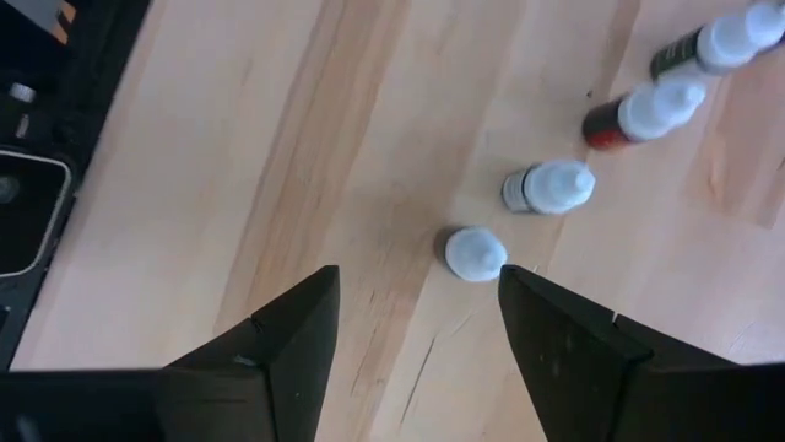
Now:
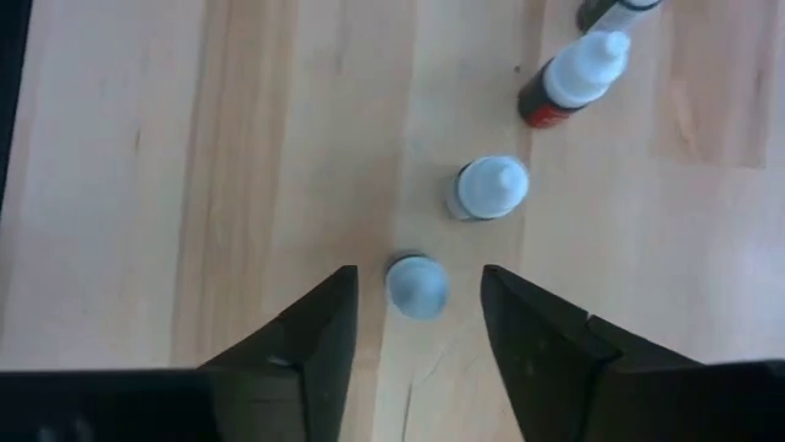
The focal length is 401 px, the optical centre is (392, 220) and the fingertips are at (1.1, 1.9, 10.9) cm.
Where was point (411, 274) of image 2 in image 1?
[476, 240]
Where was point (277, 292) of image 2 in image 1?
[340, 234]
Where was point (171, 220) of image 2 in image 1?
[260, 149]
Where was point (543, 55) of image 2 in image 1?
[615, 88]
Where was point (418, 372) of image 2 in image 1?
[447, 326]
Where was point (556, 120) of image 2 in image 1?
[614, 147]
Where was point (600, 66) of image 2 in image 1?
[674, 111]
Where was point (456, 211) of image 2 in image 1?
[513, 202]
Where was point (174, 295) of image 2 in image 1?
[248, 215]
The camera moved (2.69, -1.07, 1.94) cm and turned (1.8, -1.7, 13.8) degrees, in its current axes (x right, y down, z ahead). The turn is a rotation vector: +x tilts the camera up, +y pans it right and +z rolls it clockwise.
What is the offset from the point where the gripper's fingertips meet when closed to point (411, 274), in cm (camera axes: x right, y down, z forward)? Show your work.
In image 1: (476, 240)
Lens distortion: small
Without the rotation = (476, 240) rotated by (-1.8, 1.7, -13.8) degrees = (492, 230)
Parallax in x = 492 − 411 = 81 px
Pixels from centre = 492 − 392 = 100 px
Depth = (focal length × move right − pixels from centre × move ahead) ÷ parallax = (401 × 2.69 − 100 × 1.94) ÷ 81 = (1078.69 − 194) ÷ 81 = 884.69 ÷ 81 = 10.9 cm
Right of the camera = (x − centre x) × depth ÷ focal length = (411 − 392) × 10.9 ÷ 401 = 0.5 cm
Down from the camera = (y − centre y) × depth ÷ focal length = (274 − 220) × 10.9 ÷ 401 = 1.5 cm
Offset = (right, down, depth) − fingertips = (0.5, 1.5, 10.9) − (1.1, 1.9, 10.9) = (-0.6, -0.4, 0.0) cm
Between the fingers? yes
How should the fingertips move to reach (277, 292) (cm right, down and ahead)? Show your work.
In image 1: (340, 234)
Lens distortion: small
Without the rotation = (340, 234) rotated by (-1.8, 1.7, -13.8) degrees = (358, 257)
Parallax in x = 358 − 277 = 81 px
Pixels from centre = 358 − 392 = -34 px
Depth = (focal length × move right − pixels from centre × move ahead) ÷ parallax = (401 × 2.69 − (-34) × 1.94) ÷ 81 = (1078.69 − (-65.96)) ÷ 81 = 1144.65 ÷ 81 = 14.1 cm
Right of the camera = (x − centre x) × depth ÷ focal length = (277 − 392) × 14.1 ÷ 401 = -4.0 cm
Down from the camera = (y − centre y) × depth ÷ focal length = (292 − 220) × 14.1 ÷ 401 = 2.5 cm
Offset = (right, down, depth) − fingertips = (-4.0, 2.5, 14.1) − (1.1, 1.9, 10.9) = (-5.1, 0.6, 3.2) cm
Between the fingers? no
